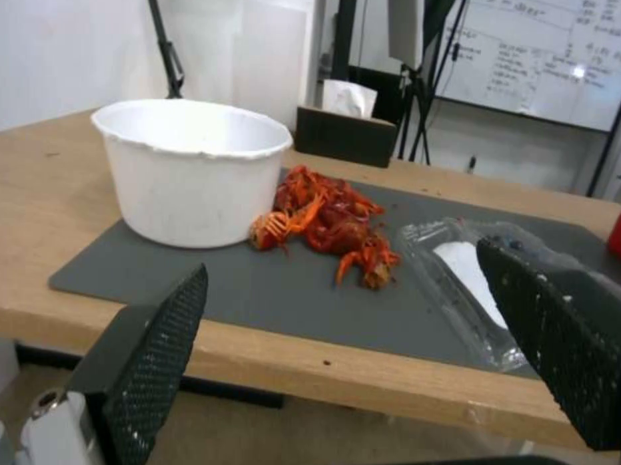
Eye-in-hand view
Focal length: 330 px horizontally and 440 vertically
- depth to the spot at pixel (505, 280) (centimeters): 10
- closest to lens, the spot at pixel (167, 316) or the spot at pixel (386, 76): spot at pixel (167, 316)
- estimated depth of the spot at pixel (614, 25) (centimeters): 225
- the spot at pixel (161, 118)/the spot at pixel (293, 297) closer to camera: spot at pixel (293, 297)
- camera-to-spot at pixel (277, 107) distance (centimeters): 80
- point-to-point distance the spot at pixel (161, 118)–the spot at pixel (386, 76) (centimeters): 223
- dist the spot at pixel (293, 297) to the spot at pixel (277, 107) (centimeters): 56
